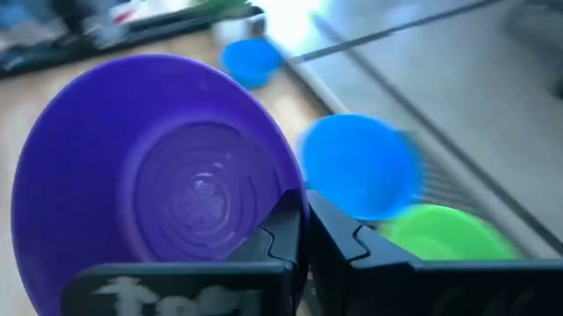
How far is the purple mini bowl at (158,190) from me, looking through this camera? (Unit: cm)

About 14.6 centimeters.

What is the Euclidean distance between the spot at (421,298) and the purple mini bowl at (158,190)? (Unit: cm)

13.6 centimeters or so.

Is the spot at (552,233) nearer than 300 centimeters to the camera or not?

yes

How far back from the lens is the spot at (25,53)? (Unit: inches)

Looks like 22.2 inches.

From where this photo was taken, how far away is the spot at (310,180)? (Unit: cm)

It's roughly 30.6 centimeters from the lens.

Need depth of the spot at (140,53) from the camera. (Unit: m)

About 0.632 meters from the camera.

